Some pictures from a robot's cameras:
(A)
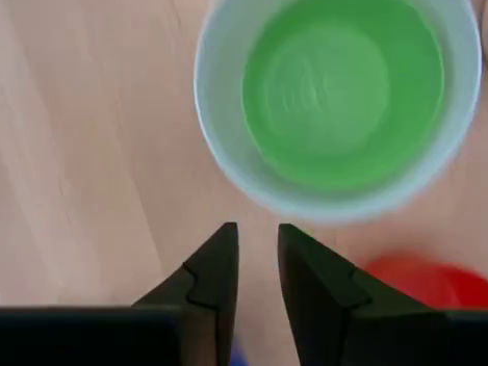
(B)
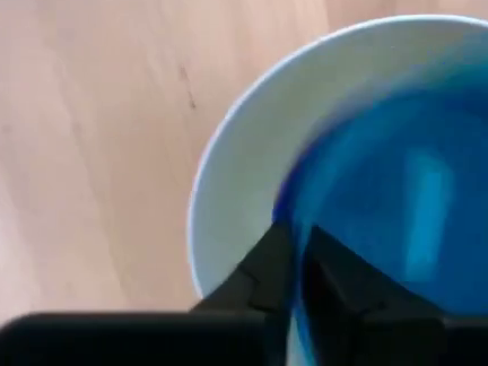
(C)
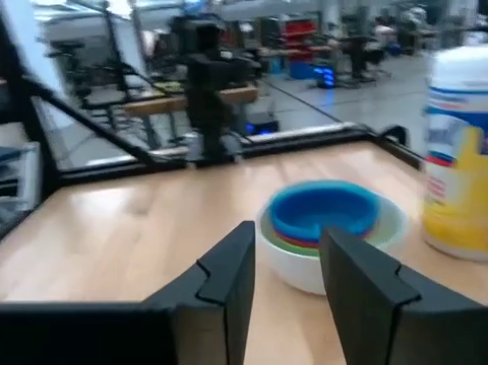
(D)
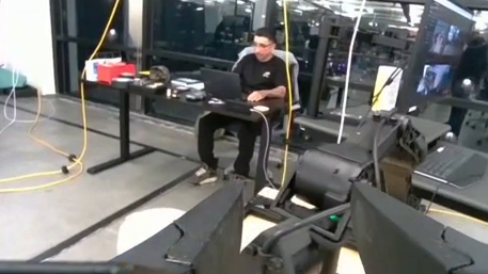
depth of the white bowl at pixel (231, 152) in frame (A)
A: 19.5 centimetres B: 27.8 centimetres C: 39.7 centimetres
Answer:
A
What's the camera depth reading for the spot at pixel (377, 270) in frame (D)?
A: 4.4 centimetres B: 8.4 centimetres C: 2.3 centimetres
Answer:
B
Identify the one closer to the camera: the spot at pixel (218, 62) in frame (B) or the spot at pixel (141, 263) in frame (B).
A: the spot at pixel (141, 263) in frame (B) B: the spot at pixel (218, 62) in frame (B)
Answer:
B
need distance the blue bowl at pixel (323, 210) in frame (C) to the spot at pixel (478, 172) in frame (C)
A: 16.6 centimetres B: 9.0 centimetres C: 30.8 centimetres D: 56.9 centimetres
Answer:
A
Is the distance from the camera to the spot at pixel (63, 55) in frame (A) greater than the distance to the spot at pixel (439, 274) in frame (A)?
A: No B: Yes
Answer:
A
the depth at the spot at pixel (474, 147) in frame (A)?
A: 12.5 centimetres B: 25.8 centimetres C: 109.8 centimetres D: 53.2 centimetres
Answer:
B
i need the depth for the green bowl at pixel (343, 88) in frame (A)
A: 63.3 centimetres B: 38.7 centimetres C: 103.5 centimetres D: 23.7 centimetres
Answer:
D
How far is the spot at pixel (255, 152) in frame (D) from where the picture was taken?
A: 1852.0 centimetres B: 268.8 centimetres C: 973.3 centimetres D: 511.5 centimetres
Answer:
B
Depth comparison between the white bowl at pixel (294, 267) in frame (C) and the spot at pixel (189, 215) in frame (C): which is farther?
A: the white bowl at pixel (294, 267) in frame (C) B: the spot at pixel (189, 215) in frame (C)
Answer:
B
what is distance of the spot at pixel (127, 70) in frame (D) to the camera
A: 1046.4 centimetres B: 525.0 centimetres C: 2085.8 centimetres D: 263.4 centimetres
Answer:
D
